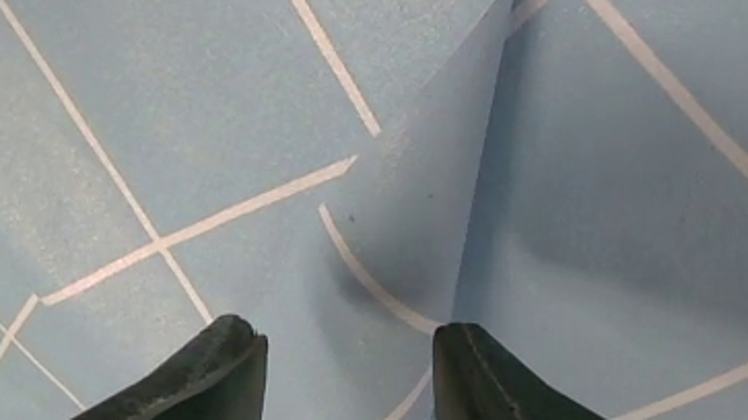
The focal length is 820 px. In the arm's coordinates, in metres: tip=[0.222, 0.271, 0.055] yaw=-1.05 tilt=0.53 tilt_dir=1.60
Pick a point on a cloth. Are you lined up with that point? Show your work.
Cloth: at (608, 52)
Going straight down, the gripper lands at: (423, 240)
Gap right in the image ≈ 0.029 m
Gap up in the image ≈ 0.044 m
Image right, in the arm's axes = (cos(yaw), sin(yaw)) = (cos(-1.05), sin(-1.05)) = (0.498, -0.867)
Image up, in the arm's axes = (-sin(yaw), cos(yaw)) = (0.867, 0.498)
Move = gap right · image right + gap up · image up = 0.029 · (0.498, -0.867) + 0.044 · (0.867, 0.498) = (0.053, -0.003) m
Target = tip + move = (0.222, 0.271) + (0.053, -0.003) = (0.275, 0.268) m
Length of the move = √(0.053² + (-0.003)²) = 0.053 m
Lined up (within 0.02 m)? 0.053 ≥ 0.02, so no
